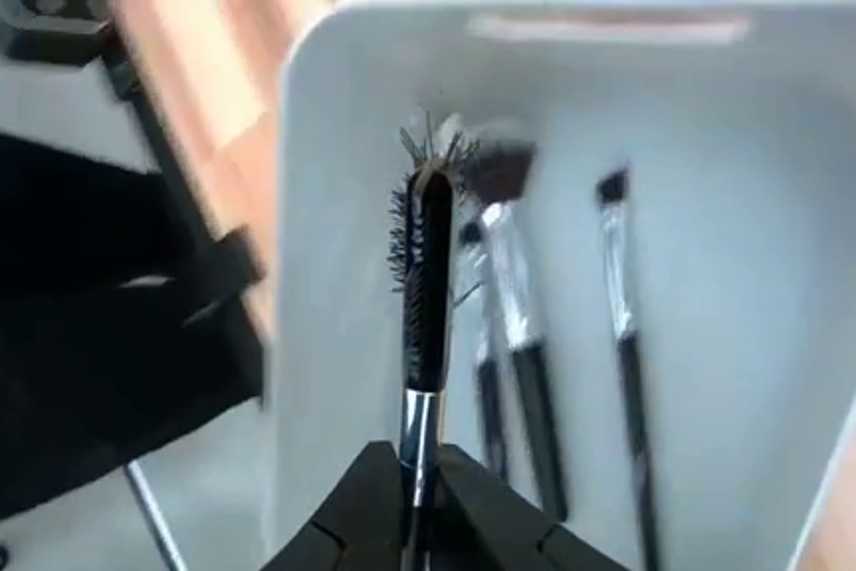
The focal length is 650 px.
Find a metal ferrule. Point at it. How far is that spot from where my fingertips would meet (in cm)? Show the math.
Where the fingertips would meet: pixel (415, 471), depth ≈ 10.9 cm
Metal ferrule: pixel (504, 266), depth ≈ 22.1 cm
Forward = object depth − fingertip depth = 22.1 − 10.9 = 11.2 cm
Right of the fingertips ≈ 4.1 cm
Down from the fingertips ≈ -5.1 cm
Total distance = √(forward² + right² + down²) = √(11.2² + 4.1² + (-5.1)²) = 13.0 cm
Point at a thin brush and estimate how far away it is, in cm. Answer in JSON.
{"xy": [611, 191], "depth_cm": 19.7}
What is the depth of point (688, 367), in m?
0.199
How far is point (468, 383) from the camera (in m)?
0.239
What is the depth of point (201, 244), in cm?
30.3
